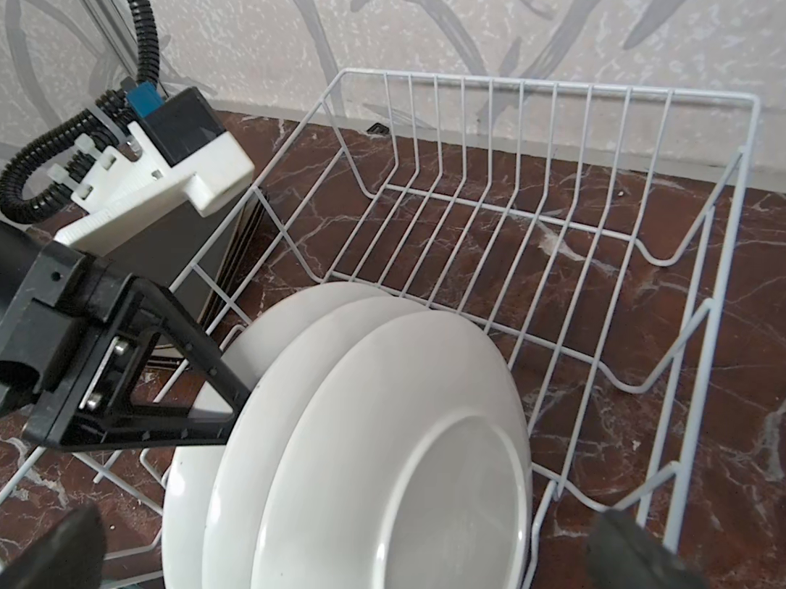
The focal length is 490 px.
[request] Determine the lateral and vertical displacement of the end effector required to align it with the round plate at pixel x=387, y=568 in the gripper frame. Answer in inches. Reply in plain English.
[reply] Approximately 0.8 in to the right and 4.0 in down.
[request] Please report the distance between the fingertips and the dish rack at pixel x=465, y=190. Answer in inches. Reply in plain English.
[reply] About 17.4 in straight-line.
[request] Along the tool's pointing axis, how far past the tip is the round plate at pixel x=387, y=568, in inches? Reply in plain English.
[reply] Close to 2.2 in.
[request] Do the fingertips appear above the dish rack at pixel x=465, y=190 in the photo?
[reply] No.
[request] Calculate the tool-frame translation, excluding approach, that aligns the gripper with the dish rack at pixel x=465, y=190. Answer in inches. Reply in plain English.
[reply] To line the gripper up with the dish rack at pixel x=465, y=190 in its own frame, it should move 5.3 in to the right and 3.4 in down.
